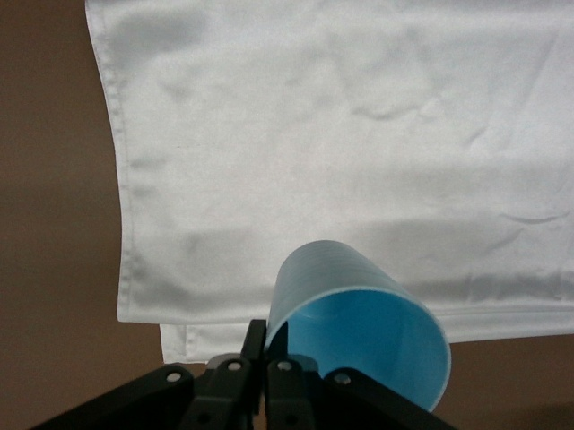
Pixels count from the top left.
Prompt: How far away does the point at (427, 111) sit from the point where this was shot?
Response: 32.7 cm

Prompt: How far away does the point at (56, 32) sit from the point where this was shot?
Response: 31.6 cm

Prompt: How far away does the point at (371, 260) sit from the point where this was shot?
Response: 34.2 cm

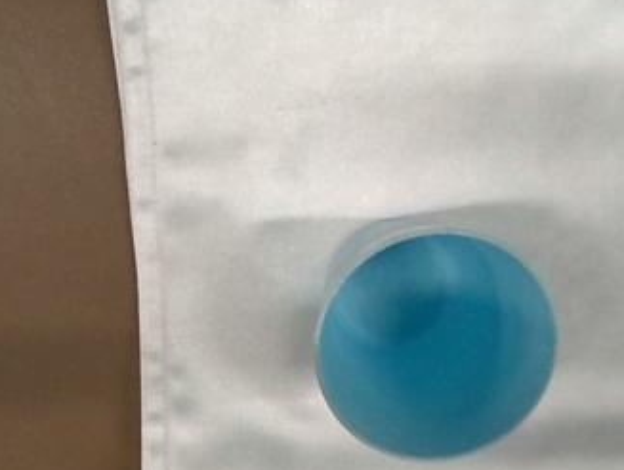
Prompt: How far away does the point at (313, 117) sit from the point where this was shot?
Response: 29.8 cm

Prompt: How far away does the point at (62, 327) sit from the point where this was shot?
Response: 30.9 cm

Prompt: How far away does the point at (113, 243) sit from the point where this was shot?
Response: 30.5 cm

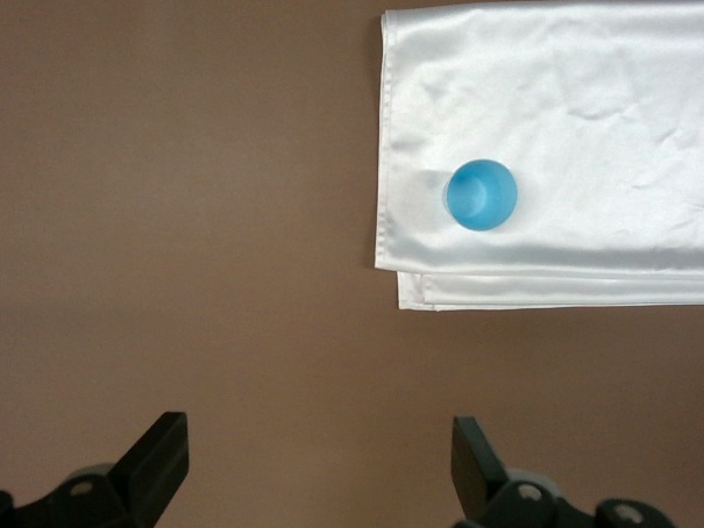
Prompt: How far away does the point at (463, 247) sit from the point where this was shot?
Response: 55.9 cm

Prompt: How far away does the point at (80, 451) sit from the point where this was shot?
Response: 61.6 cm

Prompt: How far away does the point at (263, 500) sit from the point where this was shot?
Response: 61.6 cm

